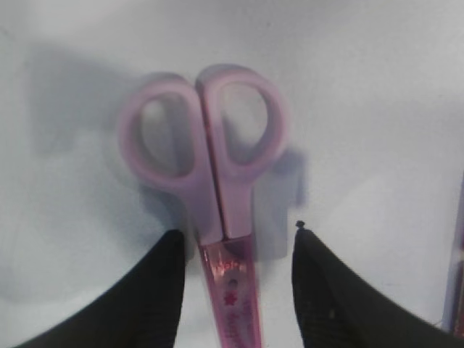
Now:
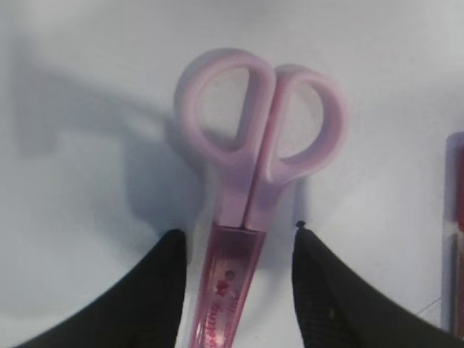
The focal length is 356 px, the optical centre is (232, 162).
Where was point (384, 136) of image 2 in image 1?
[409, 165]
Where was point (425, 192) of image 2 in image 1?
[440, 220]
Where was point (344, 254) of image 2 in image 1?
[361, 271]
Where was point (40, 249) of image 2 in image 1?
[81, 243]
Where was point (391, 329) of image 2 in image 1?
on the gripper
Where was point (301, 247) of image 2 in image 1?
on the gripper
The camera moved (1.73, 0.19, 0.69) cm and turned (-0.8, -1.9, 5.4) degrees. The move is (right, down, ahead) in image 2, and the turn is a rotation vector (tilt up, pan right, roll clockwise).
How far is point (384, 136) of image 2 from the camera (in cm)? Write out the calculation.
Match in image 1: (409, 165)
Lens distortion: small
Corrected for the turn = (409, 165) rotated by (0.8, 1.9, -5.4) degrees = (423, 143)
Shift in x = 423 - 384 = 39 px
Pixels from centre = 423 - 232 = 191 px
Depth = (focal length × move right - pixels from centre × move ahead) / shift = (356 × 1.73 - 191 × 0.69) / 39 = (615.88 - 131.79) / 39 = 484.09 / 39 = 12.4 cm
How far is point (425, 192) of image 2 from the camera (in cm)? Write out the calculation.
Match in image 1: (440, 220)
Lens distortion: small
Corrected for the turn = (440, 220) rotated by (0.8, 1.9, -5.4) degrees = (460, 195)
Shift in x = 460 - 425 = 35 px
Pixels from centre = 460 - 232 = 228 px
Depth = (focal length × move right - pixels from centre × move ahead) / shift = (356 × 1.73 - 228 × 0.69) / 35 = (615.88 - 157.32) / 35 = 458.56 / 35 = 13.1 cm
